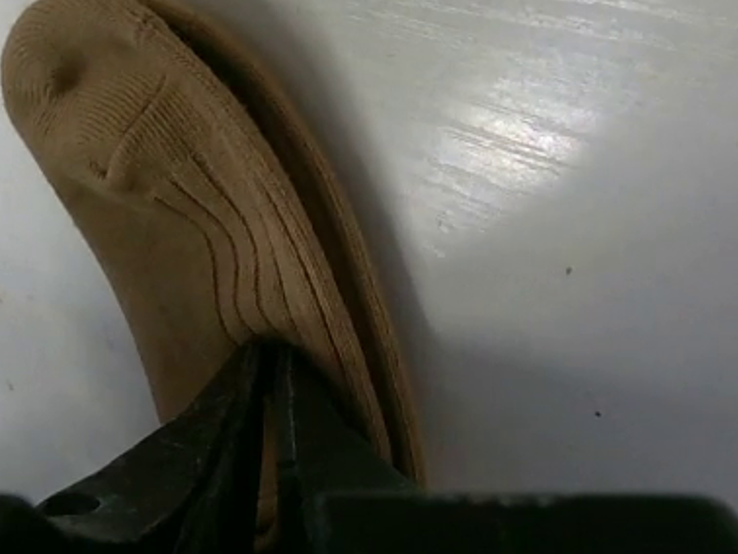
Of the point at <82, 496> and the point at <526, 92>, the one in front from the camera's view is the point at <82, 496>.
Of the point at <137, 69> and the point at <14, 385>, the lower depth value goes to the point at <137, 69>.
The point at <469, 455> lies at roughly 13.4 centimetres from the camera.
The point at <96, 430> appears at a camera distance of 22.4 centimetres.
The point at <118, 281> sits 15.9 centimetres from the camera.
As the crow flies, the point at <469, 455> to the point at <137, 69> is 8.6 centimetres.
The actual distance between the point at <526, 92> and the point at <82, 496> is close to 7.3 centimetres.
